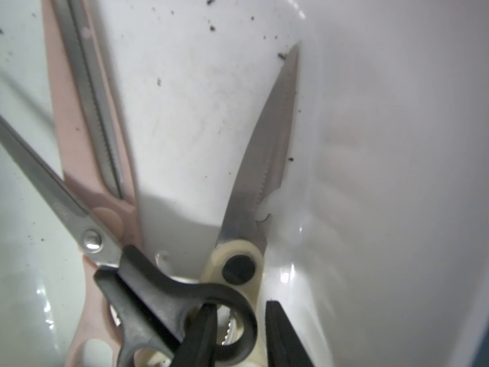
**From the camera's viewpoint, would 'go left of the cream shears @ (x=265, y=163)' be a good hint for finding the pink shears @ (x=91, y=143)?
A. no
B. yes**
B. yes

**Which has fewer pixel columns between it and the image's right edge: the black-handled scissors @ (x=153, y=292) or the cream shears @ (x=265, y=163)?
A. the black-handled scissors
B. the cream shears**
B. the cream shears

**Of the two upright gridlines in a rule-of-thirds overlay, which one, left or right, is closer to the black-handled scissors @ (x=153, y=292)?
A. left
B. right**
A. left

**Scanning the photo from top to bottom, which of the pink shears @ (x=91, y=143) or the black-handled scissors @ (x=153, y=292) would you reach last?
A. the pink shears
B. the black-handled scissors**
B. the black-handled scissors

